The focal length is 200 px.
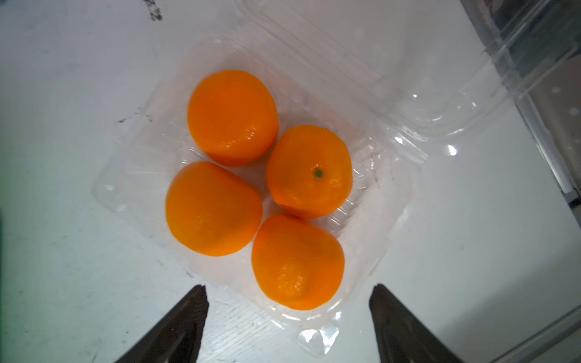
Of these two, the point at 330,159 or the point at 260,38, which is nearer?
the point at 330,159

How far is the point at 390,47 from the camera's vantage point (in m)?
0.214

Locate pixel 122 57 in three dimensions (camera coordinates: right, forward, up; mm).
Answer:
(-173, 210, 117)

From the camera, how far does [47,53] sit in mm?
209

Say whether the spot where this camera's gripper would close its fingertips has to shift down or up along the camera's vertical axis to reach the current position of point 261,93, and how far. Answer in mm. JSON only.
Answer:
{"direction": "up", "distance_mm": 113}

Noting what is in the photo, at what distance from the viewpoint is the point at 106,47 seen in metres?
0.210

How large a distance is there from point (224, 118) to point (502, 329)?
0.335m

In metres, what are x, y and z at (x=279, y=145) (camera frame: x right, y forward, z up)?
(-0.008, 0.162, 0.025)

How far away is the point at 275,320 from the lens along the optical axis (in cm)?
20.9

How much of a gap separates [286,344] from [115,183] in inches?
9.21

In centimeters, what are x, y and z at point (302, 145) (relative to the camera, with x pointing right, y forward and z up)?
(1.0, 15.5, 2.4)

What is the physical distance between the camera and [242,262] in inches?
8.24

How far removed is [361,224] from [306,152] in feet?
0.344

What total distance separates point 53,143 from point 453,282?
1.424 feet

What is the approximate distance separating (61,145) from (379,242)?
0.340 meters

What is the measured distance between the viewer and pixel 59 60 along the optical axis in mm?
209

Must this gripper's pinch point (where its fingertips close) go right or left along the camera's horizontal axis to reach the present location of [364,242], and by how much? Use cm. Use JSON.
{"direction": "right", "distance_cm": 7.8}

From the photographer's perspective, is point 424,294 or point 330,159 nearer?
point 330,159

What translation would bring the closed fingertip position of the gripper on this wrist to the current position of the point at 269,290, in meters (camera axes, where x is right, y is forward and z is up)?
(-0.014, 0.049, -0.023)

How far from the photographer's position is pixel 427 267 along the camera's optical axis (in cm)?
21.1

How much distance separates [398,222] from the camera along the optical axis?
0.211 meters

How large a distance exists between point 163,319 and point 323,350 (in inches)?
7.78

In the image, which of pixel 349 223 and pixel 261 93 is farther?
pixel 349 223

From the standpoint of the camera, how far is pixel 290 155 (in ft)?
0.509

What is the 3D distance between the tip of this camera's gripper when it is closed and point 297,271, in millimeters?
44
